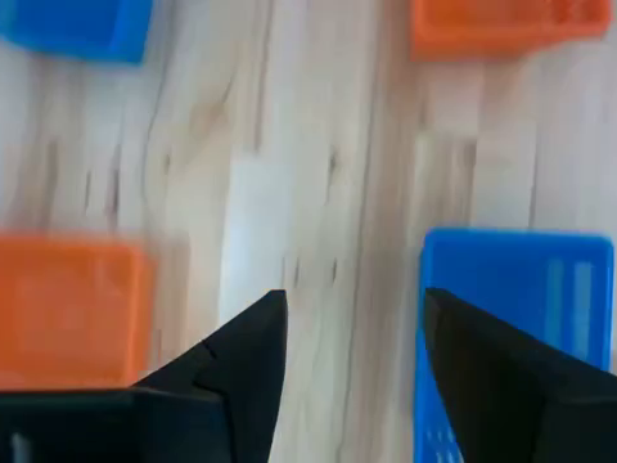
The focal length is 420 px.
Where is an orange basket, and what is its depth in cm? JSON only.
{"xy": [519, 31], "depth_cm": 24.6}
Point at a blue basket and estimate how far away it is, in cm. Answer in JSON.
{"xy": [90, 30], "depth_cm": 29.7}
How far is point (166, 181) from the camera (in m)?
0.300
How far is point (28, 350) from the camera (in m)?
0.296
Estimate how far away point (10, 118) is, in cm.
29.8
